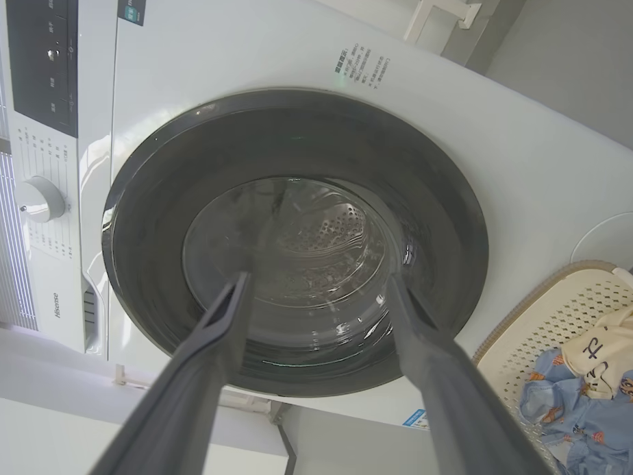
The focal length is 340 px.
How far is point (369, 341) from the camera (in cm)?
51.4
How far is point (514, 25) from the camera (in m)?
0.908
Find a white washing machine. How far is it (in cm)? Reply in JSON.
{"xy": [240, 131], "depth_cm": 32.0}
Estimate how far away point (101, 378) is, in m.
1.926
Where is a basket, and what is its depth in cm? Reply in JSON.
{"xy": [593, 287], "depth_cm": 42.8}
